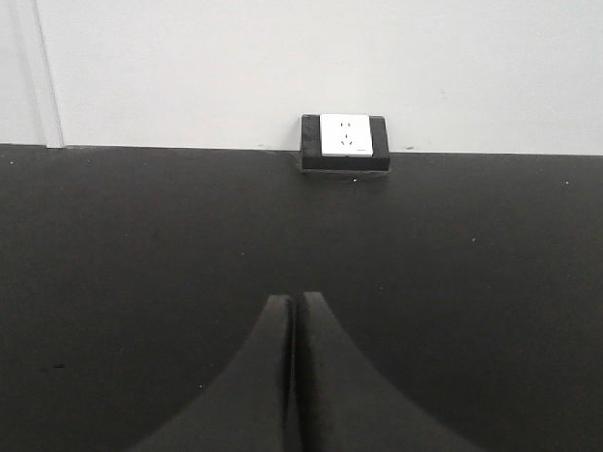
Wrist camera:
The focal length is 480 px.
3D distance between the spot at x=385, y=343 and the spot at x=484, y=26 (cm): 58.7
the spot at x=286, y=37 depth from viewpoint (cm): 77.0
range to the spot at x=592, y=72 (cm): 82.2
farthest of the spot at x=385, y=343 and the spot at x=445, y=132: spot at x=445, y=132
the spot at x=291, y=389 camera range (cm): 10.4
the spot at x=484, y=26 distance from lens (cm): 77.4
